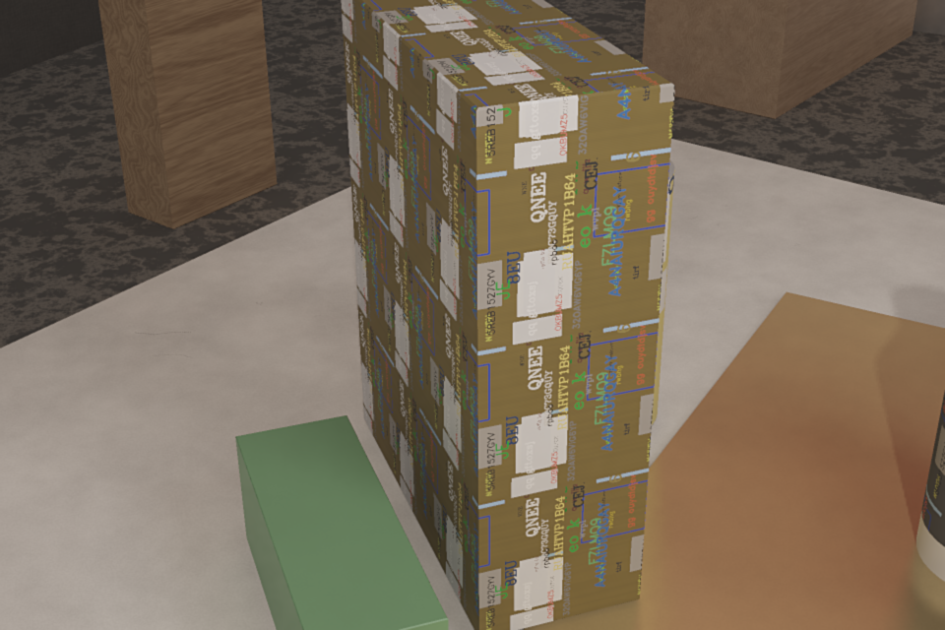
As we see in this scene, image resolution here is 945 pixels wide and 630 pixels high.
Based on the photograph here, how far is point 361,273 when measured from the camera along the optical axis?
0.579 metres

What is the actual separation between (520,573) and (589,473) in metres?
0.046

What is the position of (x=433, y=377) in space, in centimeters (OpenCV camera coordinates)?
(-1.5, 2.3, 49.2)

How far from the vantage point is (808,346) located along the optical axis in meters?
0.686

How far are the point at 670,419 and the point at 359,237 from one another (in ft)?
0.581

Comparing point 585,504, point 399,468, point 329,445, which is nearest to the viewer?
point 585,504

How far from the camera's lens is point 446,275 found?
453mm

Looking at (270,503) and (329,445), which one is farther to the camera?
(329,445)

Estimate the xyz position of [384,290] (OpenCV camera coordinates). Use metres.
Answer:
(-0.036, -0.010, 0.544)

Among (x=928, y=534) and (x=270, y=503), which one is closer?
(x=270, y=503)

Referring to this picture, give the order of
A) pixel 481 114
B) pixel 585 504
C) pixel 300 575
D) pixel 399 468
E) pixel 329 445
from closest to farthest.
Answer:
pixel 481 114
pixel 300 575
pixel 585 504
pixel 329 445
pixel 399 468

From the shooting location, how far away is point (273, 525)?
472mm

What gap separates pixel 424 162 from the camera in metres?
0.455

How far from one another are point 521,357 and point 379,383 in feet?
0.504

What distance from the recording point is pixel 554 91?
0.407 m

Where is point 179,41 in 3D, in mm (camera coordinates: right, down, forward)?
(-561, -524, 2517)

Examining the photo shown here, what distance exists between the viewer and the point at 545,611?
19.58 inches

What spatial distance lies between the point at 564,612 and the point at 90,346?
1.059 ft

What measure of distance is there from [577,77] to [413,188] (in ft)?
0.274

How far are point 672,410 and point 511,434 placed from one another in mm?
202

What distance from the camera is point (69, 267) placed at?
250.0cm

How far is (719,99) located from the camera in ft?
10.697
